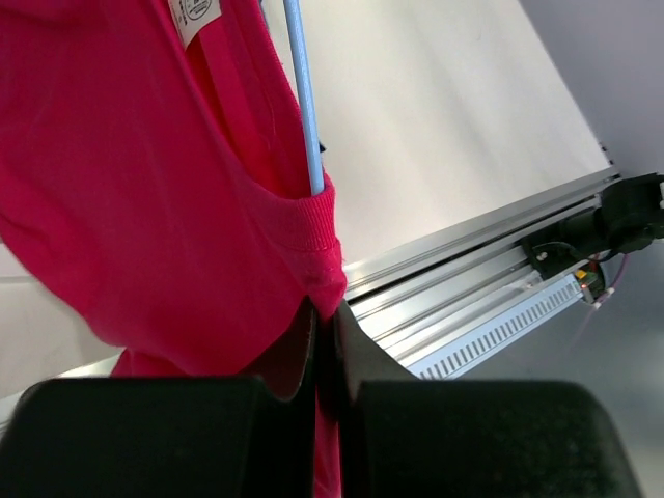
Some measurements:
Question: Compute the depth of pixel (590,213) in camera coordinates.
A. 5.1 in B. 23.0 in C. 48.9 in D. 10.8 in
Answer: B

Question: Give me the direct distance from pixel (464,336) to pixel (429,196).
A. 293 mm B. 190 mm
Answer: B

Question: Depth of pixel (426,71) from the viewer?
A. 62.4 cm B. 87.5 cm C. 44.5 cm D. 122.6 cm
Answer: A

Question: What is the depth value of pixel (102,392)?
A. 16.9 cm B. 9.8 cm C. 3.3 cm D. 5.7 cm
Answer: C

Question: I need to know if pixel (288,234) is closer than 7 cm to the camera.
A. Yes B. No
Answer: B

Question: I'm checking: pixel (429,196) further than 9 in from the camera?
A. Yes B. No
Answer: A

